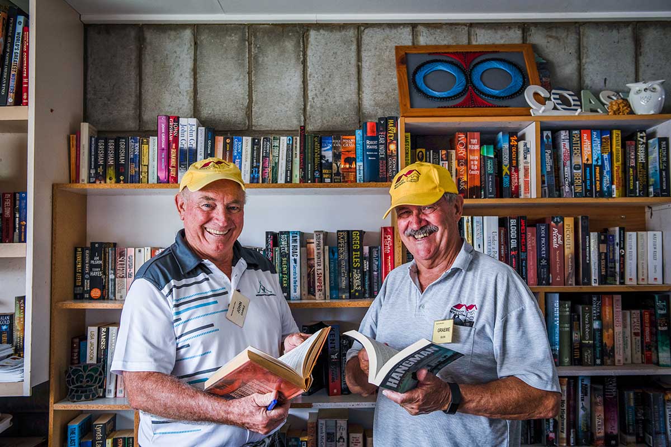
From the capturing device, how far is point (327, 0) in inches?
93.7

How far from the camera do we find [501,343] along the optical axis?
1.43m

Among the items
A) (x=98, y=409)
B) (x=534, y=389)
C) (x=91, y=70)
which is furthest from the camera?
(x=91, y=70)

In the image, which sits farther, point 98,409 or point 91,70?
point 91,70

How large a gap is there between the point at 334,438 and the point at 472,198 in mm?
1375

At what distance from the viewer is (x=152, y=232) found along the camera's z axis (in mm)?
2498

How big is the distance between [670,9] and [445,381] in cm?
254

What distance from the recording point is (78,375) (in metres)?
2.17

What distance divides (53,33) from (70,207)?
0.85 metres

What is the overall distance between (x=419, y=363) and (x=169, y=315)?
807 millimetres

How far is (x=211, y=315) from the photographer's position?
1.52 meters

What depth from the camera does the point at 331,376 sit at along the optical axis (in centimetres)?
222

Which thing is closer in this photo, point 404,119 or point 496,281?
point 496,281

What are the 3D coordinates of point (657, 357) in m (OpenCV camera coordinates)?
(1.58, 0.66, 2.25)

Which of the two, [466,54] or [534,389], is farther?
[466,54]

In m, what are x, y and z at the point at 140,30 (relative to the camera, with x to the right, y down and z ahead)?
(-1.10, -1.09, 2.57)

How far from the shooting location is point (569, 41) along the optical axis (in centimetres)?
259

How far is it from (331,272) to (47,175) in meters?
1.42

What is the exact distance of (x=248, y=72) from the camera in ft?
8.42

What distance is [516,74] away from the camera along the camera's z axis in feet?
7.91

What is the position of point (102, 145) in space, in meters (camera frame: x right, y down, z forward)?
(-1.17, -0.39, 2.30)

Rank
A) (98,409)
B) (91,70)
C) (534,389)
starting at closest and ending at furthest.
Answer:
(534,389), (98,409), (91,70)

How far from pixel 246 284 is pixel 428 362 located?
77 centimetres
